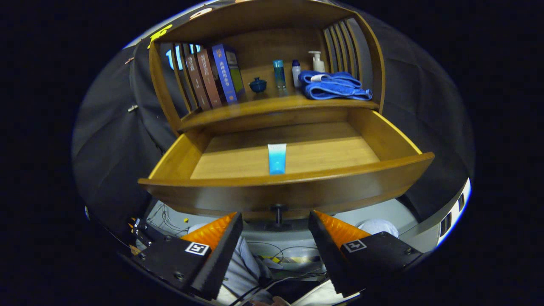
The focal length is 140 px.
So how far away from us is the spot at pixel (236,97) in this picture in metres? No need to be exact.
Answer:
0.45 m
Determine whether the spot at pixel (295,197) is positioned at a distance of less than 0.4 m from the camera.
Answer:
yes
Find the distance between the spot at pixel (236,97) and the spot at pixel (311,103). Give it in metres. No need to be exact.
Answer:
0.29 m
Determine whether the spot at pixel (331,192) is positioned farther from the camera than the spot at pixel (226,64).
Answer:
no
